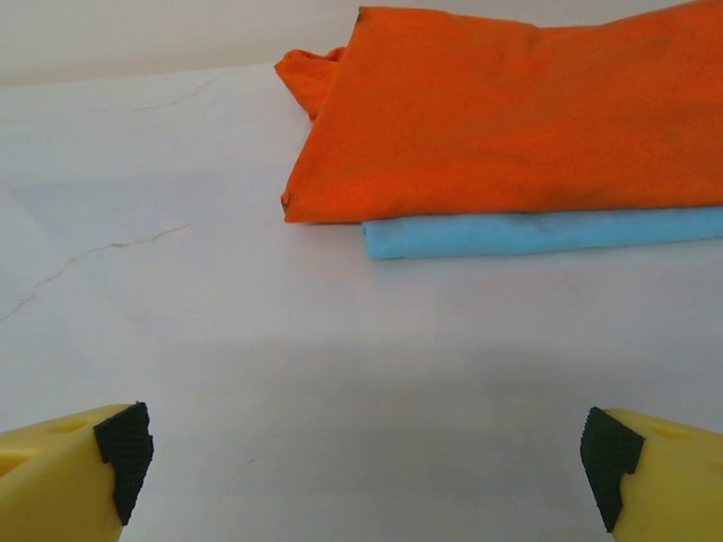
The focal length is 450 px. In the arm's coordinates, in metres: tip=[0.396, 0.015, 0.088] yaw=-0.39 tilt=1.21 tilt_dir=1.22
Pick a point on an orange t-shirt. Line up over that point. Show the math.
Orange t-shirt: at (508, 113)
Spot straight below the gripper: (388, 519)
Error right in the picture ≈ 0.074 m
Error up in the picture ≈ 0.184 m
Picture right, in the arm's axes = (cos(yaw), sin(yaw)) = (cos(-0.39), sin(-0.39)) = (0.925, -0.380)
Picture up, in the arm's axes = (-sin(yaw), cos(yaw)) = (0.380, 0.925)
Move = error right × picture right + error up × picture up = 0.074 × (0.925, -0.380) + 0.184 × (0.380, 0.925) = (0.138, 0.142) m
Goal = tip + move = (0.396, 0.015) + (0.138, 0.142) = (0.534, 0.157) m
Distance to move = √(0.138² + 0.142²) = 0.198 m
Lined up before moving (within 0.02 m)? 0.198 ≥ 0.02, so no
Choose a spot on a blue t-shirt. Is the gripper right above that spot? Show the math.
Blue t-shirt: at (542, 234)
Spot straight below the gripper: (388, 519)
Error right in the picture ≈ 0.080 m
Error up in the picture ≈ 0.119 m
Picture right, in the arm's axes = (cos(yaw), sin(yaw)) = (cos(-0.39), sin(-0.39)) = (0.925, -0.380)
Picture up, in the arm's axes = (-sin(yaw), cos(yaw)) = (0.380, 0.925)
Move = error right × picture right + error up × picture up = 0.080 × (0.925, -0.380) + 0.119 × (0.380, 0.925) = (0.119, 0.080) m
Goal = tip + move = (0.396, 0.015) + (0.119, 0.080) = (0.515, 0.095) m
Distance to move = √(0.119² + 0.080²) = 0.143 m
Lined up (within 0.02 m)? 0.143 ≥ 0.02, so no
